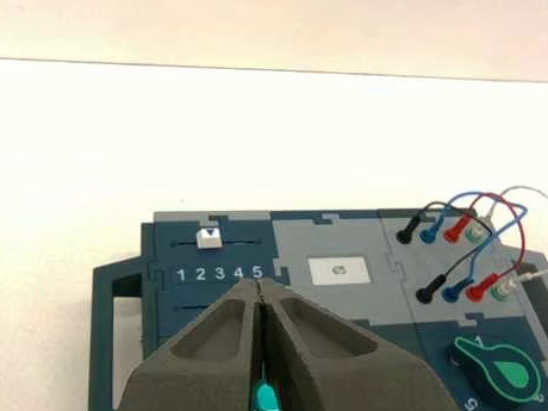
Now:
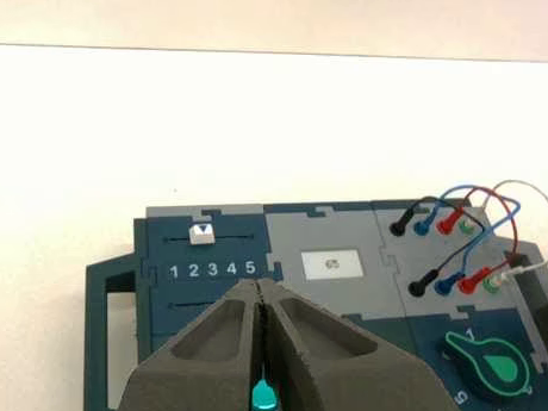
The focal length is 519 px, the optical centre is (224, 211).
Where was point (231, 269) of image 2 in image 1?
[238, 274]
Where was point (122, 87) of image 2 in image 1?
[130, 100]
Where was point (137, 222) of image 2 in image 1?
[145, 226]
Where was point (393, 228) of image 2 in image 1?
[400, 235]
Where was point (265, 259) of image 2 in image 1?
[271, 264]
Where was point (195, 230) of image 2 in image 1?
[203, 234]
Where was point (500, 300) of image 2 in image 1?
[509, 308]
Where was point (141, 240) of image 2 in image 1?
[148, 243]
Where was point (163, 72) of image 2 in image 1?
[171, 86]
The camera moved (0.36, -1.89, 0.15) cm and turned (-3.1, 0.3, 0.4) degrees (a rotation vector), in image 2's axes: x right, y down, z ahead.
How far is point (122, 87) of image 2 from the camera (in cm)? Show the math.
Same point in image 1: (130, 100)
Lens distortion: small
Without the rotation = (130, 100) rotated by (3.1, -0.3, -0.4) degrees = (125, 71)
Shift in y = 71 - 87 = -16 px
Pixels from centre = 71 - 211 = -140 px
Depth = (focal length × move down - pixels from centre × move ahead) / shift = (519 × (-1.89) - (-140) × 0.15) / (-16) = (-980.91 - (-21)) / (-16) = -959.91 / (-16) = 60.0 cm
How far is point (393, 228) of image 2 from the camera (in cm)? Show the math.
Same point in image 1: (400, 235)
Lens distortion: small
Without the rotation = (400, 235) rotated by (3.1, -0.3, -0.4) degrees = (397, 206)
Shift in y = 206 - 228 = -22 px
Pixels from centre = 206 - 211 = -5 px
Depth = (focal length × move down - pixels from centre × move ahead) / shift = (519 × (-1.89) - (-5) × 0.15) / (-22) = (-980.91 - (-0.75)) / (-22) = -980.16 / (-22) = 44.6 cm
